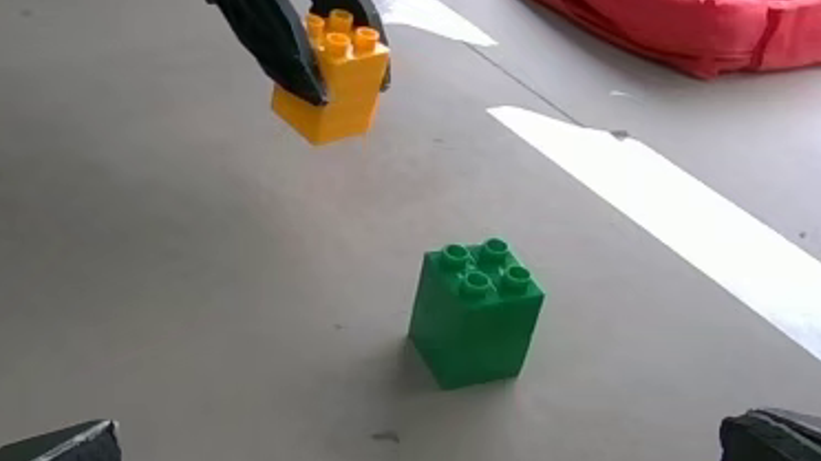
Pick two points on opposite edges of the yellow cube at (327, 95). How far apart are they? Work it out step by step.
True size ≈ 4.4 cm
Edges: (308, 140), (357, 26)
Size in the image = √((357 − 308)² + (140 − 26)²) = 124 px
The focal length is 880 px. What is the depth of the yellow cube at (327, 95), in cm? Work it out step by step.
Distance from the camera = focal length × true size / size in the image = 880 × 4.4 / 124 = 31.2 cm
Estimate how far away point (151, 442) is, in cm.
26.5
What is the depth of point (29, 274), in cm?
31.7
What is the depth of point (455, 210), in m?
0.379
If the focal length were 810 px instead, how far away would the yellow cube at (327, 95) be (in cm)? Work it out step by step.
Distance from the camera = focal length × true size / size in the image = 810 × 4.4 / 124 = 28.7 cm
